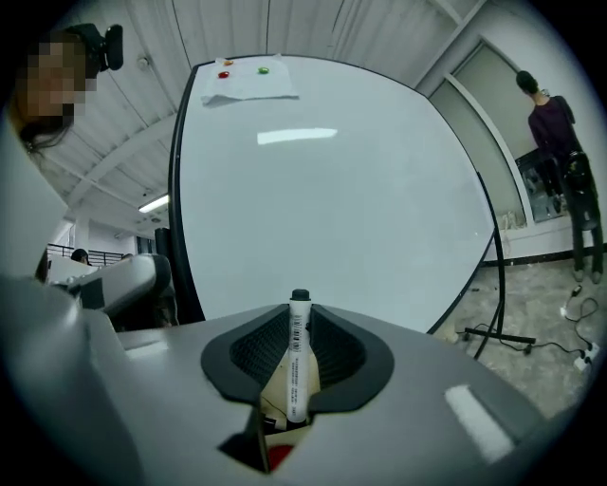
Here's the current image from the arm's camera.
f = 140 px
Prompt: Estimate the distance from the camera to the glossy whiteboard at (331, 190). No need to be exact.
Response: The range from the camera to the glossy whiteboard at (331, 190) is 0.19 metres.

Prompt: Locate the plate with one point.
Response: This photo doesn't show any plate.

Prompt: Tell which is farther away: the spot at (410, 203) or the spot at (183, 258).
Response: In terms of distance to the camera, between the spot at (410, 203) and the spot at (183, 258) the larger belongs to the spot at (410, 203).

Prompt: distance from camera to the slim white cylindrical marker? No need to be exact.
Response: From the lens, the slim white cylindrical marker is about 0.09 metres away.

